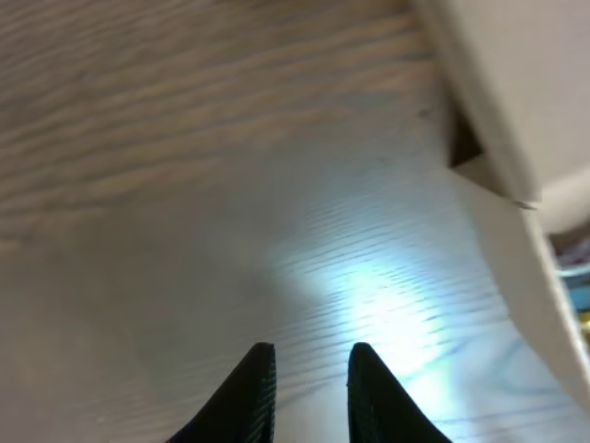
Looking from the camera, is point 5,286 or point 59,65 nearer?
point 59,65

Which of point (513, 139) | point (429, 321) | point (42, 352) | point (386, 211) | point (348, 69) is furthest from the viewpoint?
point (42, 352)

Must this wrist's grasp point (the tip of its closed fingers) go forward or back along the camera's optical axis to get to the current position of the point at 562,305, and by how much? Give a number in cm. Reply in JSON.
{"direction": "forward", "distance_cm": 6.4}

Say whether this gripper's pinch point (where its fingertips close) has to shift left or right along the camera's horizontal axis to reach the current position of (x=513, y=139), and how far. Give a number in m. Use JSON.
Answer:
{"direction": "right", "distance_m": 0.086}

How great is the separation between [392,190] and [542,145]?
11.0 cm

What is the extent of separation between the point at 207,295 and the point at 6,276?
148mm

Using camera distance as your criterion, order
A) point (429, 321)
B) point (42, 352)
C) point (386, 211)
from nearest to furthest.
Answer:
point (386, 211) → point (429, 321) → point (42, 352)

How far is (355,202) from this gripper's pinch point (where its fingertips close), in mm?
179

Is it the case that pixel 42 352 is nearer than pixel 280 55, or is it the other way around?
pixel 280 55

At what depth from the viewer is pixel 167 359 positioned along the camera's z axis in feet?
1.01

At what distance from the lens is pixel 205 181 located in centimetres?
26.6

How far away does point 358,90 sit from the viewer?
244 mm

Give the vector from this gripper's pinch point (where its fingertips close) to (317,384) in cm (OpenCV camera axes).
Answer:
(1.5, 9.1, 21.0)

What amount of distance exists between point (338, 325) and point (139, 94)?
205 millimetres

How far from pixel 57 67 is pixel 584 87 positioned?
0.932 ft

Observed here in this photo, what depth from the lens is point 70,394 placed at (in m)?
0.32

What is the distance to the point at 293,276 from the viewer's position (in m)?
0.28

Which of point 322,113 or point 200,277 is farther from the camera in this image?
point 200,277

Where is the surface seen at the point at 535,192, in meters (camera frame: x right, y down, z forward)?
(0.095, -0.011, 0.153)

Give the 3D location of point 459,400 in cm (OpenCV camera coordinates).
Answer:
(12.6, 13.7, 30.1)

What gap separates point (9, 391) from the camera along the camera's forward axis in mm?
325

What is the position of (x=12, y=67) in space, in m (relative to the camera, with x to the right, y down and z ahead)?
(-0.176, -0.097, 0.254)

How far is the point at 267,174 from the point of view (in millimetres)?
262

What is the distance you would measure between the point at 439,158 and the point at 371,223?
6.0 cm

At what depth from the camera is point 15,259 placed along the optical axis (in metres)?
0.29

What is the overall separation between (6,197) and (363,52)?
10.09 inches

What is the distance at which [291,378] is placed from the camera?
1.000 feet
